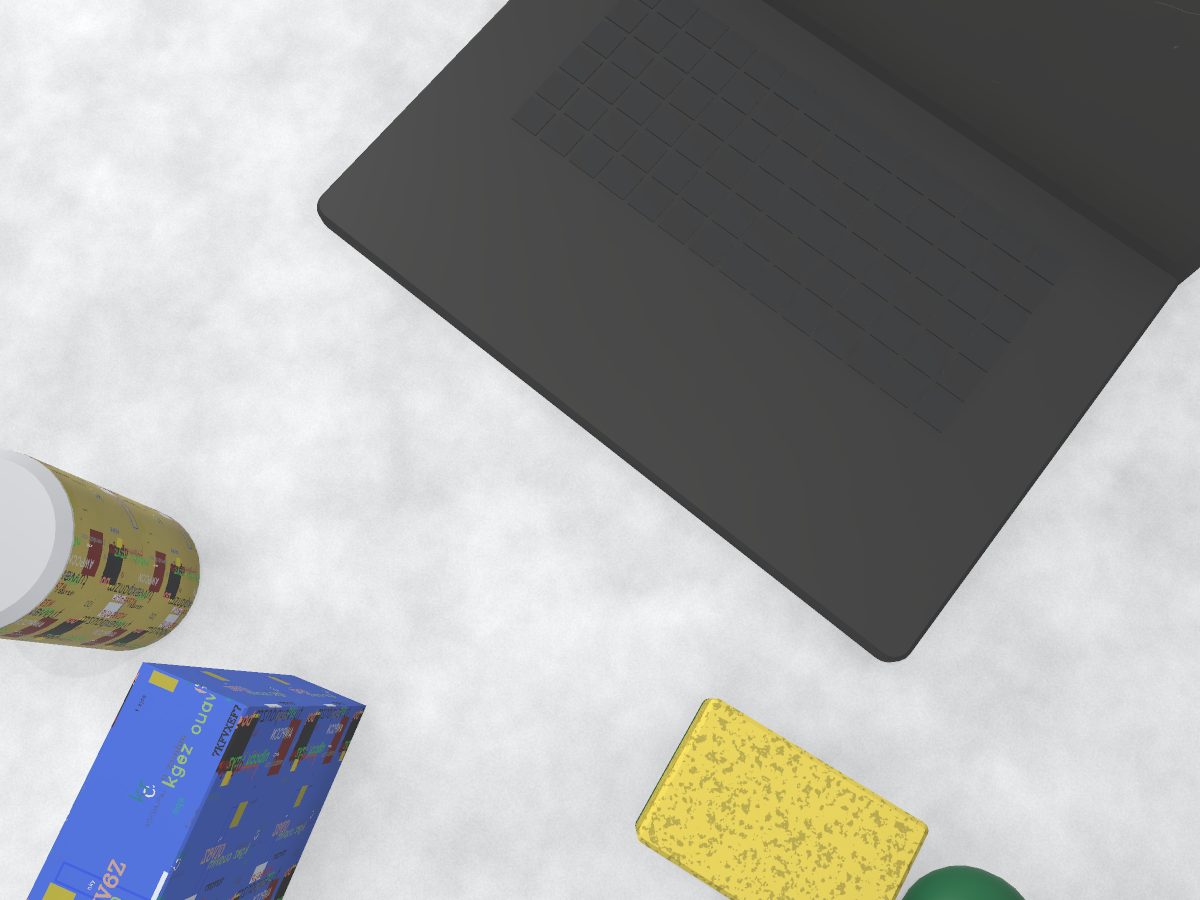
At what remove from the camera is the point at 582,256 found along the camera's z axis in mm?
495

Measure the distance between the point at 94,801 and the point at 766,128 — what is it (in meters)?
0.412

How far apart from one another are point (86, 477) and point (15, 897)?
18.6cm

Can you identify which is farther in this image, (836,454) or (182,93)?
(182,93)

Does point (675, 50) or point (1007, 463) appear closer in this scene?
point (1007, 463)

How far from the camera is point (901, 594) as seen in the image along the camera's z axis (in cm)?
45.4

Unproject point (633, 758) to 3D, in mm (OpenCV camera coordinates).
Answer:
(15, 137, 449)

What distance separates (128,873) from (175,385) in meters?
0.261

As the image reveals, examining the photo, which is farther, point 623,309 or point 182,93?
point 182,93

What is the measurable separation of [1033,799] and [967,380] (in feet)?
0.622

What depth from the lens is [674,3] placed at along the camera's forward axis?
528 millimetres

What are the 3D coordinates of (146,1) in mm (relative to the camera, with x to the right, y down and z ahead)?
(-245, -243, 547)

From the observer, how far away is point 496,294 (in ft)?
1.611

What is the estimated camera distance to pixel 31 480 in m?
0.358

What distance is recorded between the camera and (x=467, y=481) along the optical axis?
0.481 m

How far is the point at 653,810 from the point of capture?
410 mm

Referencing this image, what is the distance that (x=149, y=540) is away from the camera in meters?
0.419
